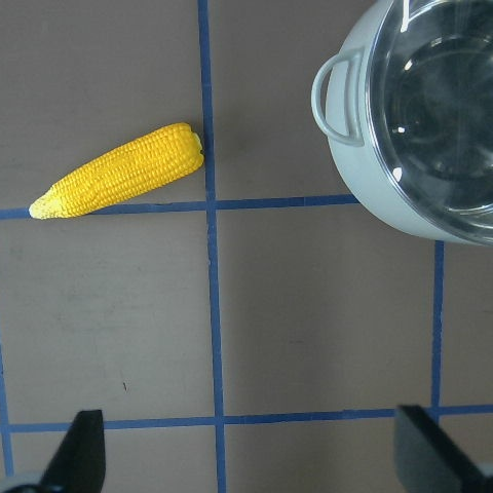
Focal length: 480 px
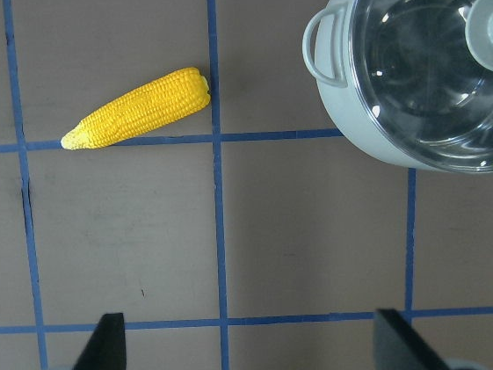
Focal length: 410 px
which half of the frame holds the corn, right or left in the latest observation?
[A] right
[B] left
B
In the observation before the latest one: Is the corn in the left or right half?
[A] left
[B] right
A
